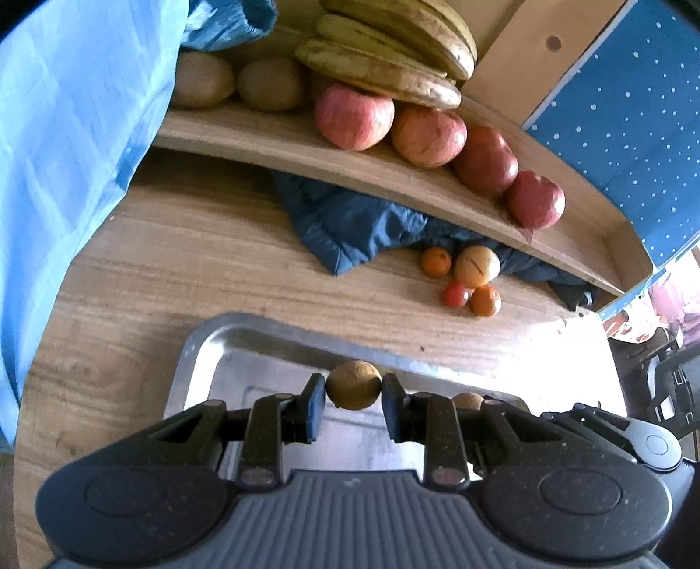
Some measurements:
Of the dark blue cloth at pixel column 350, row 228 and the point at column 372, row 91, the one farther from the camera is the dark blue cloth at pixel column 350, row 228.
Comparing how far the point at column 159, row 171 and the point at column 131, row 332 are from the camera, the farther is the point at column 159, row 171.
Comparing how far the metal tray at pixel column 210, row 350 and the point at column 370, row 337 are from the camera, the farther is the point at column 370, row 337.
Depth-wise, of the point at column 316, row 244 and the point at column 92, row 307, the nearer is the point at column 92, row 307.
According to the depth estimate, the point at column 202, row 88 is 18.5 centimetres from the camera.
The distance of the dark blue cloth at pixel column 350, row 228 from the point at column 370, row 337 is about 8.9 centimetres.
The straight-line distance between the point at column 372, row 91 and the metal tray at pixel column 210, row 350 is 21.4 centimetres.
